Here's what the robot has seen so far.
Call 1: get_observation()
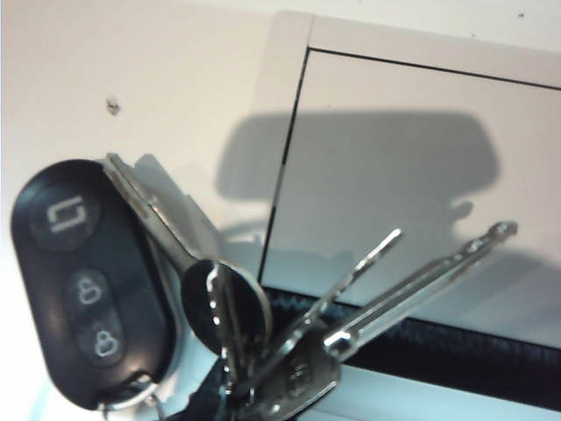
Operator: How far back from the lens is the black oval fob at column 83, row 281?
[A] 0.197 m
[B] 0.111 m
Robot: [B]
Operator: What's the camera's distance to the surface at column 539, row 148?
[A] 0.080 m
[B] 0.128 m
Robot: [B]
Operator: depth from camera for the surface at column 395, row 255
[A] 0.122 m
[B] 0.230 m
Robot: [A]
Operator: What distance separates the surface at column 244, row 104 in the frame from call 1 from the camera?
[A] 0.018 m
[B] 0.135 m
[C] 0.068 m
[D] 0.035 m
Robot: [B]
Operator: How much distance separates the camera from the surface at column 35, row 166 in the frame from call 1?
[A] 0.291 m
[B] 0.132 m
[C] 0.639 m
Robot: [B]
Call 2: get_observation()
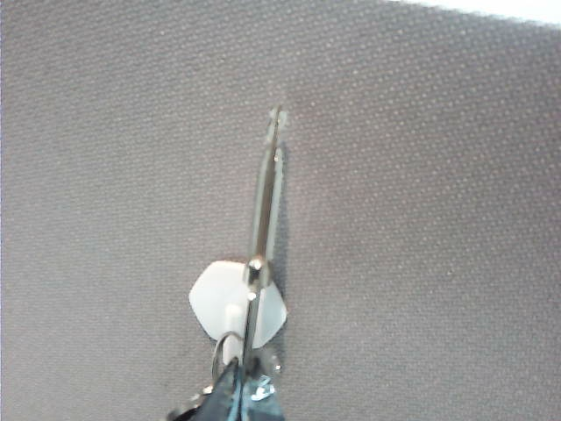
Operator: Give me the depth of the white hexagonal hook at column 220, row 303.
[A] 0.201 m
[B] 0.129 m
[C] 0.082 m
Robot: [B]
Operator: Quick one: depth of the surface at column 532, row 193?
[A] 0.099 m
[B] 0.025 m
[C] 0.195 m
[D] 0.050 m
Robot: [A]
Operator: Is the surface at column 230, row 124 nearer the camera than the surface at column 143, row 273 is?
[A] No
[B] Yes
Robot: [B]
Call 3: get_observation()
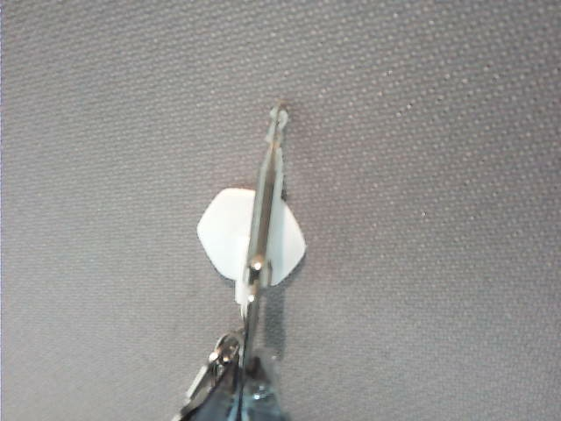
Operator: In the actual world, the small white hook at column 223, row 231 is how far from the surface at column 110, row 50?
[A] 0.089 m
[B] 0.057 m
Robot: [B]
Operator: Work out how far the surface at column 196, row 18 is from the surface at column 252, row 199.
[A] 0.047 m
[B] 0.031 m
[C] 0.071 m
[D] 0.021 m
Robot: [A]
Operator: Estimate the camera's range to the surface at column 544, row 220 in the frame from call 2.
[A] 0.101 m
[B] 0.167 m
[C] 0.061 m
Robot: [A]
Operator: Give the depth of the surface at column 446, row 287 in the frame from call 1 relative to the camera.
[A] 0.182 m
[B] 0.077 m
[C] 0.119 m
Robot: [C]
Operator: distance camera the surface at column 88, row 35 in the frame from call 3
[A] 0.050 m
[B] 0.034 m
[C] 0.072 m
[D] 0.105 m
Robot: [D]
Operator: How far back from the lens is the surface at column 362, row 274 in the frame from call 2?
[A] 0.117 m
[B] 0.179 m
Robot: [A]
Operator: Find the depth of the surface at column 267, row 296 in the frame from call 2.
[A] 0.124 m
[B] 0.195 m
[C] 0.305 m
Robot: [A]
